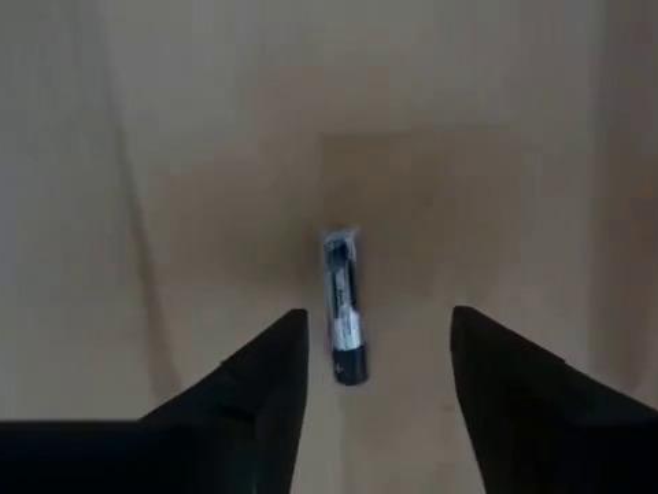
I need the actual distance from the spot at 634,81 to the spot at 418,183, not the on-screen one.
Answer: 5.7 cm
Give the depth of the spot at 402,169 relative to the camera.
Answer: 11.2 cm
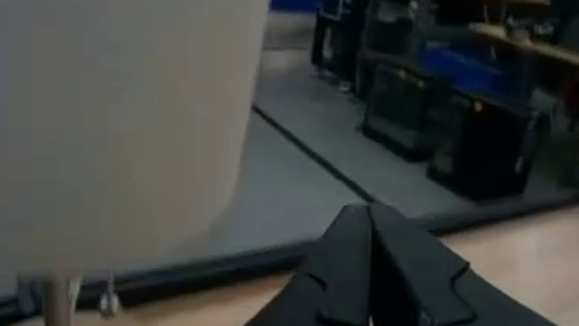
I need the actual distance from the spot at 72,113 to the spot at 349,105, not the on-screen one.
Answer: 370.9 cm
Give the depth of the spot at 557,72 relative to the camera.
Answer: 312.6 cm
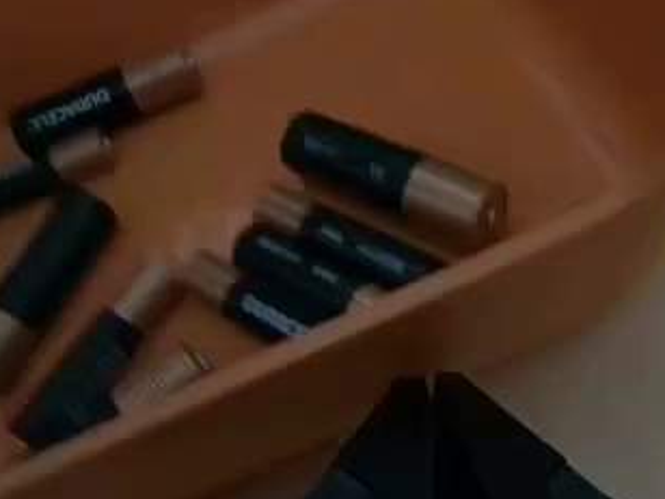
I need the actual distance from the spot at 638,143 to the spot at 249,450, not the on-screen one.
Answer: 9.7 cm
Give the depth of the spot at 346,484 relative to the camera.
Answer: 6.8 cm
